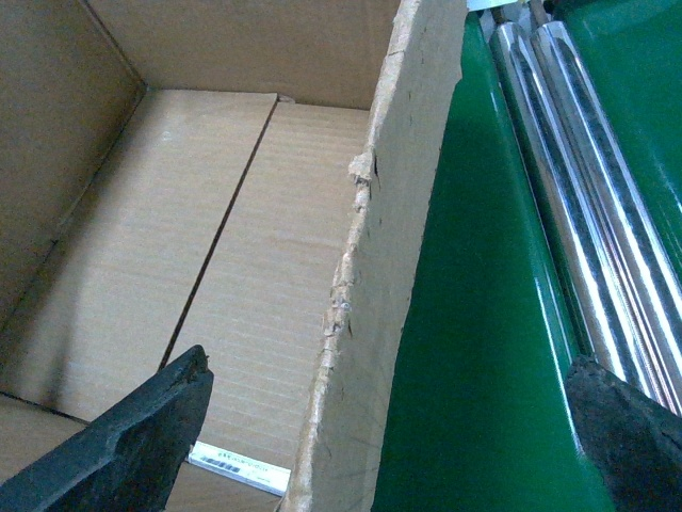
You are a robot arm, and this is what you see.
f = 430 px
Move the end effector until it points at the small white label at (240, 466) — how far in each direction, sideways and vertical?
Getting the TCP in line with the small white label at (240, 466) takes 7.5 cm to the left and 16.1 cm down.
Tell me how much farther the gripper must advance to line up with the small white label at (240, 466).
Measured along the approach axis, the fingertips are short of the small white label at (240, 466) by 8.2 cm.
